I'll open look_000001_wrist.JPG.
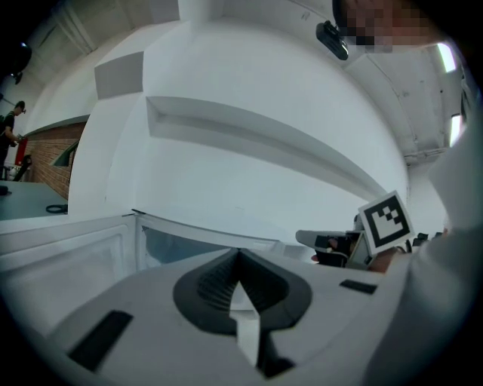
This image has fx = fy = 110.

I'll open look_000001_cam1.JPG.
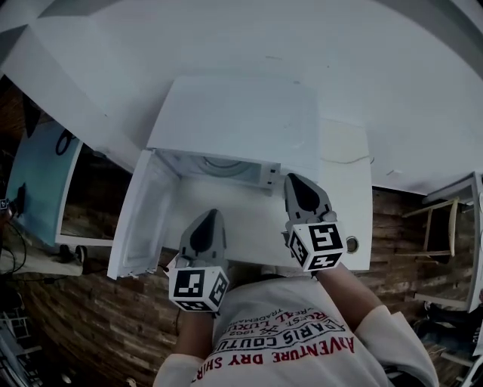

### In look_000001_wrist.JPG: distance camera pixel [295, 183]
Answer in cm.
68.7 cm.

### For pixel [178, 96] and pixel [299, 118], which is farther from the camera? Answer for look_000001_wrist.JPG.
Pixel [299, 118].

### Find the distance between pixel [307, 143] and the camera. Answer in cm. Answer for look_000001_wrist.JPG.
58.6 cm.

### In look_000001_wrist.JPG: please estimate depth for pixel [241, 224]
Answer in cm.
61.5 cm.

